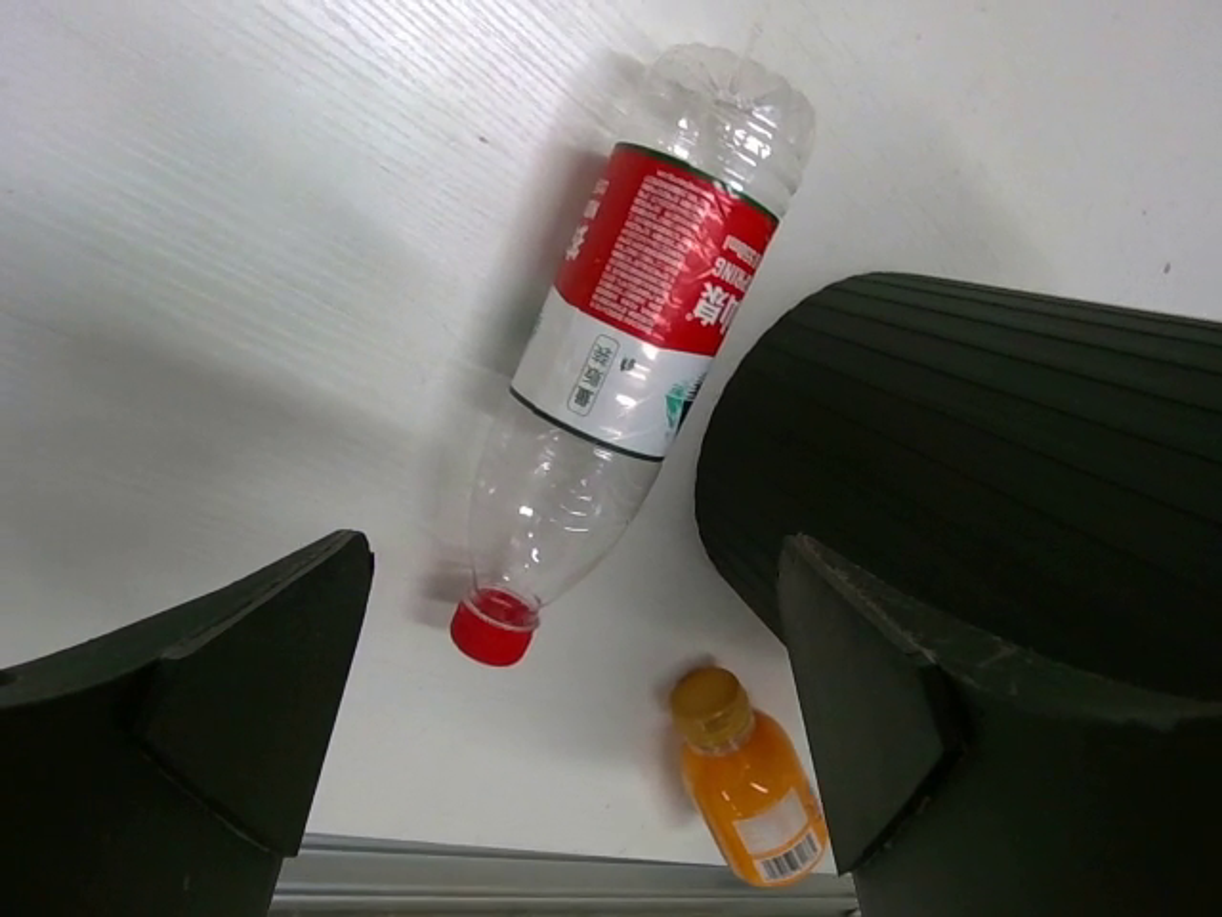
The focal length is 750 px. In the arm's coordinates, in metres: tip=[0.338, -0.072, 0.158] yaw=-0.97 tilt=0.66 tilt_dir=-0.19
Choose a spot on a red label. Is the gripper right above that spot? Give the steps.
Red label: pixel (669, 247)
Going straight down, the gripper lands at: (388, 359)
Offset right in the image ≈ 0.076 m
Offset up in the image ≈ 0.041 m
Image right, in the arm's axes = (cos(yaw), sin(yaw)) = (cos(-0.97), sin(-0.97)) = (0.565, -0.825)
Image up, in the arm's axes = (-sin(yaw), cos(yaw)) = (0.825, 0.565)
Move = offset right × image right + offset up × image up = 0.076 × (0.565, -0.825) + 0.041 × (0.825, 0.565) = (0.077, -0.040) m
New position = tip + move = (0.338, -0.072) + (0.077, -0.040) = (0.415, -0.112) m
Length of the move = √(0.077² + (-0.040)²) = 0.087 m
Lined up (within 0.02 m)? 0.087 ≥ 0.02, so no
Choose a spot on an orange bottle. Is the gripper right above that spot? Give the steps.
Orange bottle: pixel (749, 788)
Going straight down, the gripper lands at: (388, 359)
Offset right in the image ≈ 0.143 m
Offset up in the image ≈ -0.236 m
Image right, in the arm's axes = (cos(yaw), sin(yaw)) = (cos(-0.97), sin(-0.97)) = (0.565, -0.825)
Image up, in the arm's axes = (-sin(yaw), cos(yaw)) = (0.825, 0.565)
Move = offset right × image right + offset up × image up = 0.143 × (0.565, -0.825) + (-0.236) × (0.825, 0.565) = (-0.114, -0.251) m
New position = tip + move = (0.338, -0.072) + (-0.114, -0.251) = (0.224, -0.323) m
Length of the move = √((-0.114)² + (-0.251)²) = 0.276 m
Lined up (within 0.02 m)? 0.276 ≥ 0.02, so no
